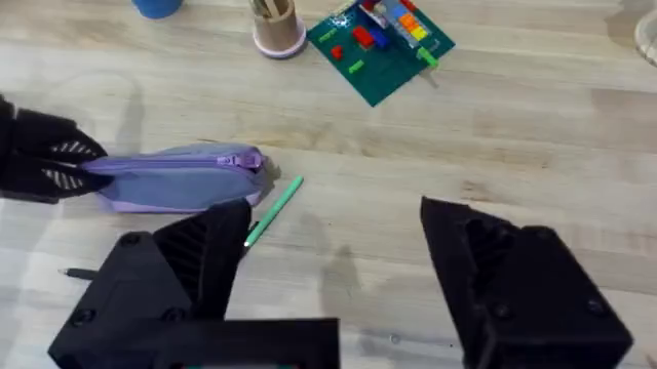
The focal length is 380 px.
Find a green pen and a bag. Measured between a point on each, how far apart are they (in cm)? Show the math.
Green pen: at (295, 185), depth ≈ 49.7 cm
Bag: at (186, 178), depth ≈ 42.8 cm
Difference in the image plane ≈ 11.7 cm
Depth difference = 49.7 - 42.8 = 6.9 cm
Total distance = √(difference in the image plane² + depth difference²) = √(11.7² + 6.9²) = 13.6 cm
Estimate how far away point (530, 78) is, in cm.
53.2
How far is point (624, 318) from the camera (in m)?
0.44
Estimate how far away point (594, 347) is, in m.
0.10
